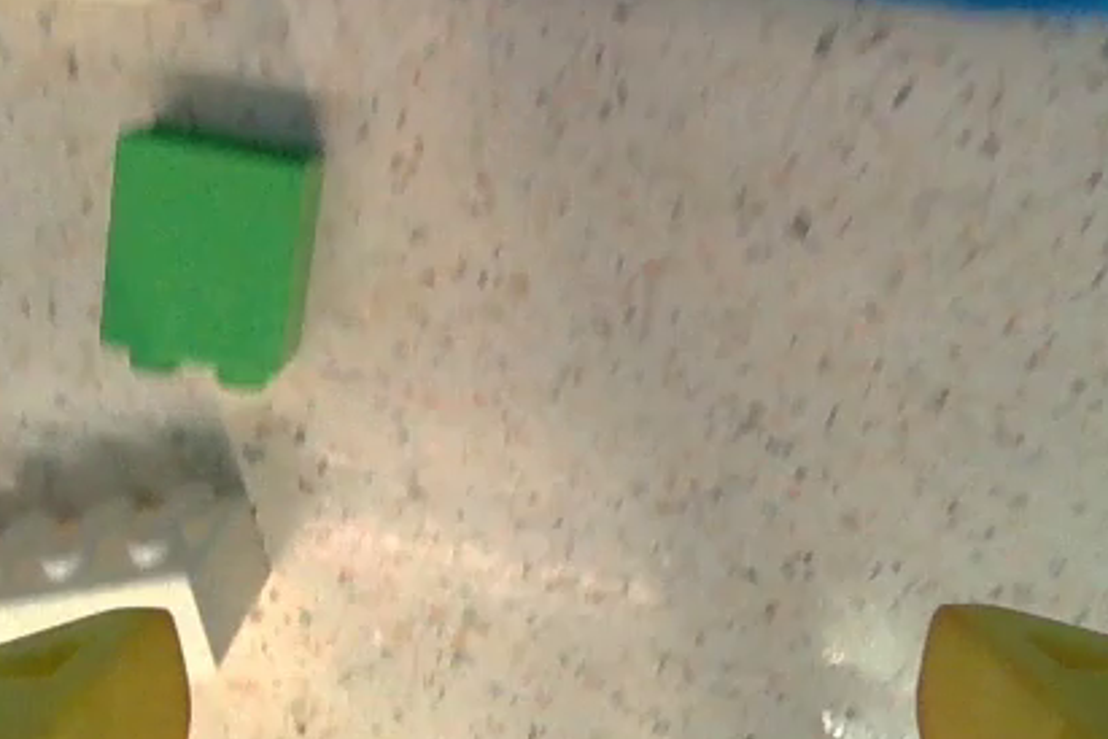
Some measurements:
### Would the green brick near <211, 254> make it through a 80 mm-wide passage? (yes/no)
Yes.

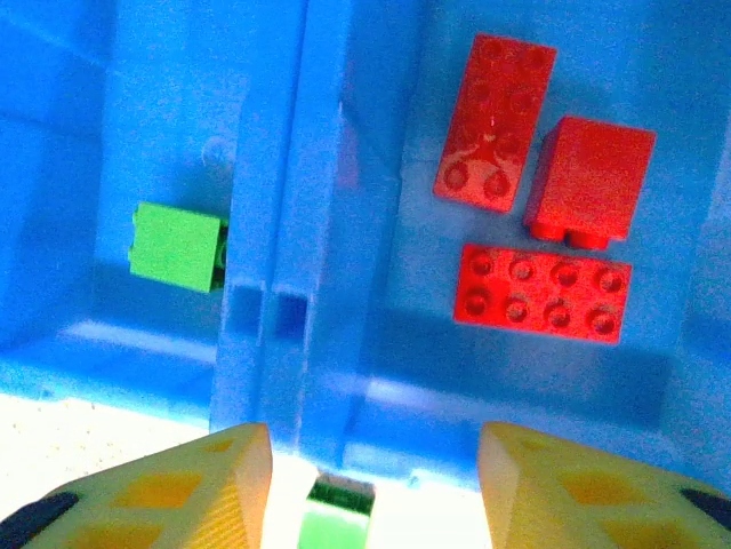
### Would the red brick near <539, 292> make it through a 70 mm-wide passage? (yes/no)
Yes.

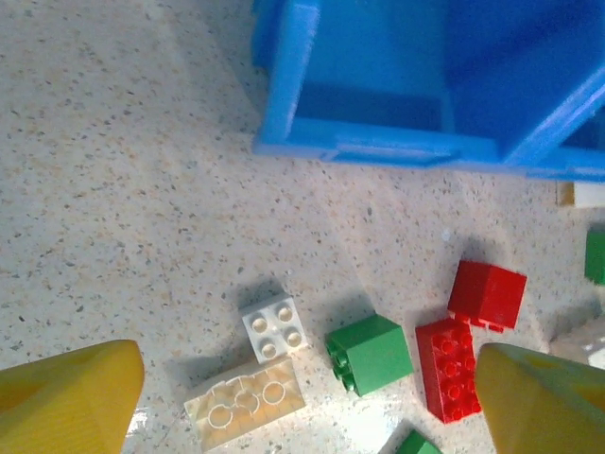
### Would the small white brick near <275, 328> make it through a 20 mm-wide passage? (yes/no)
No.

